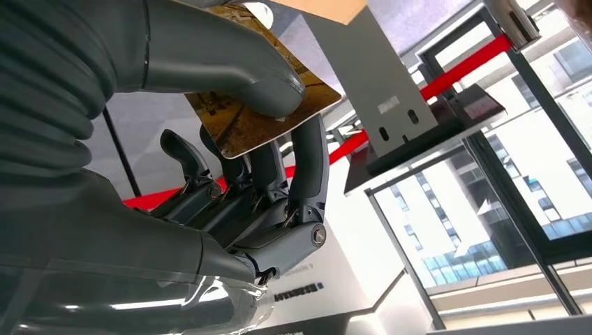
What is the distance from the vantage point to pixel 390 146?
965 millimetres

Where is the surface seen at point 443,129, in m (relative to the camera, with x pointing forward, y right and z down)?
(0.888, 0.438, -0.125)

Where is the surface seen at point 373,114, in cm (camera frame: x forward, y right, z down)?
(99.6, 25.6, -18.8)

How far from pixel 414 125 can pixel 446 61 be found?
2987mm

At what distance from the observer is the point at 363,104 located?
1.013m

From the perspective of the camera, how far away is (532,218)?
2.997m

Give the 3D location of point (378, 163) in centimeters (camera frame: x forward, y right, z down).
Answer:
(97.3, 26.6, -2.5)

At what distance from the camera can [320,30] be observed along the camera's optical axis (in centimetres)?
109.8

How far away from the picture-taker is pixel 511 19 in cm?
86.5

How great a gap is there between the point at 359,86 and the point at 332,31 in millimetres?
233

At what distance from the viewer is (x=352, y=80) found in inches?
40.59

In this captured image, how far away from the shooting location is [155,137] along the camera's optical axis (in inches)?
86.34

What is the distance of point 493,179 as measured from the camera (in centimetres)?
317.8

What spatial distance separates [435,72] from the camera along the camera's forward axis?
3.330 metres
